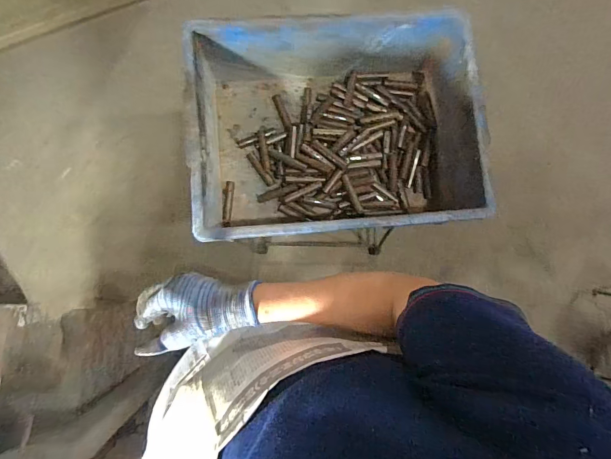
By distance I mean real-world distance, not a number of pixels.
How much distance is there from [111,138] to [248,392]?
1470 mm

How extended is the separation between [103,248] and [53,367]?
35.24 inches

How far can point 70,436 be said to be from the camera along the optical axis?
0.63m

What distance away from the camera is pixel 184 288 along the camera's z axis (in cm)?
41.3

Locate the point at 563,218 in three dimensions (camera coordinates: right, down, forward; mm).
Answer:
(1061, -46, 1500)

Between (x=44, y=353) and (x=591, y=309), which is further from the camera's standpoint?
(x=591, y=309)

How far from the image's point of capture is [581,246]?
152.5 cm

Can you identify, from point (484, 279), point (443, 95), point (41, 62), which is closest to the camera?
point (443, 95)

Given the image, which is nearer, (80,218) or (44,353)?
(44,353)

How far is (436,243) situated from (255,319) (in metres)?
1.16

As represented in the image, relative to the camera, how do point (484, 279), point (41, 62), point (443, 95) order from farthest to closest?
point (41, 62) → point (484, 279) → point (443, 95)

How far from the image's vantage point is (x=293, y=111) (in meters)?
0.76

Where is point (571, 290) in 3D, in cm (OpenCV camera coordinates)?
(106.7, 24.6, 146.2)

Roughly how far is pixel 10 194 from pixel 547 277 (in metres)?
2.19

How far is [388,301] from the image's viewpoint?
1.281 ft

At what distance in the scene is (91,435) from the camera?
66.5cm

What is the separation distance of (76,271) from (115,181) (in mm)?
397

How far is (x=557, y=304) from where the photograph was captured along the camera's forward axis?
1493 millimetres

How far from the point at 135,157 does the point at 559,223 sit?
176.7 centimetres

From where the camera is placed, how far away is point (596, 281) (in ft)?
5.11

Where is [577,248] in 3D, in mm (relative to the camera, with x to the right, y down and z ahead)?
(1137, 78, 1523)

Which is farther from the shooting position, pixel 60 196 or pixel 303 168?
pixel 60 196

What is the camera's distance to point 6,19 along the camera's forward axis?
62.21 inches
